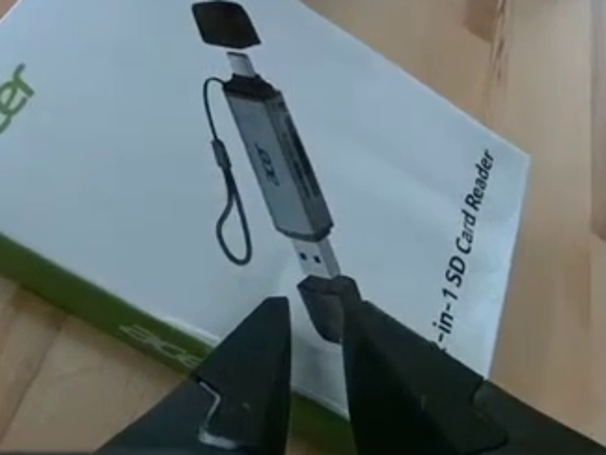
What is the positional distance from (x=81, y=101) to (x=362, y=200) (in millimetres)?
55

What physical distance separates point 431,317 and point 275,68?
0.189 feet

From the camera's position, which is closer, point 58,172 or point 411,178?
point 58,172

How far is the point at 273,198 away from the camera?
10.9cm

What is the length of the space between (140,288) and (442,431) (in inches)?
1.98

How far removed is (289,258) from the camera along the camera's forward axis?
106 millimetres

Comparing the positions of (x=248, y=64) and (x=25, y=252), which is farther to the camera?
(x=248, y=64)

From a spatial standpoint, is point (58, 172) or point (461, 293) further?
point (461, 293)

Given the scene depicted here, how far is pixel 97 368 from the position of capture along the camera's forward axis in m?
0.10

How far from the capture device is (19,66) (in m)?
0.10

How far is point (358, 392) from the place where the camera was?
92mm

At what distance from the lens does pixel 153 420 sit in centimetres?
6.3

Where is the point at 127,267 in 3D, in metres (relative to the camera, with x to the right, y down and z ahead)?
(-0.027, 0.006, 0.093)

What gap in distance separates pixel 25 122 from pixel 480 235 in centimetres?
9.0

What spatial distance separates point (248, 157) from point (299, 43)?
32mm

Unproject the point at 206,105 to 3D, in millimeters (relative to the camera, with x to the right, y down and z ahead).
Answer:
(-18, -23, 111)

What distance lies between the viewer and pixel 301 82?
0.404ft

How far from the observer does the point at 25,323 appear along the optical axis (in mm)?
94

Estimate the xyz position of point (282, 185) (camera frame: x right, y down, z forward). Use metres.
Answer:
(-0.004, -0.008, 0.111)

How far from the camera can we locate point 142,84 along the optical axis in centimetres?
10.7

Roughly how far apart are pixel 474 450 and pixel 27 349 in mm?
69
